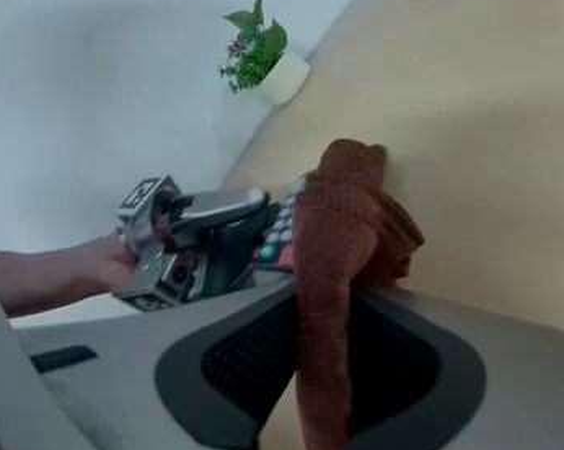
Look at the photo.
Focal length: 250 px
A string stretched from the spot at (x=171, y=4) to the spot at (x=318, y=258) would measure 70.2 cm.
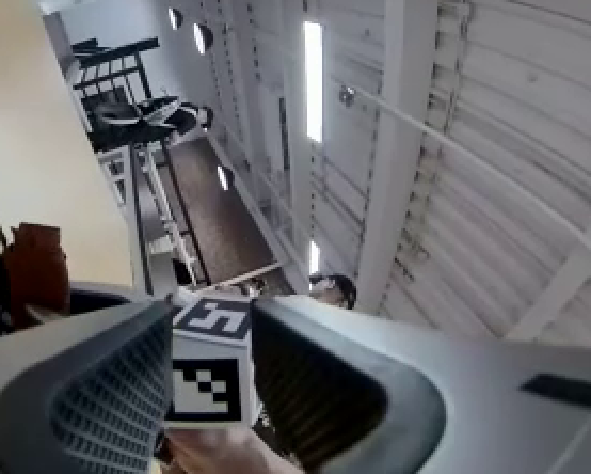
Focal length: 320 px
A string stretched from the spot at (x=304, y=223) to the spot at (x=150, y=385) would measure 496.5 cm.
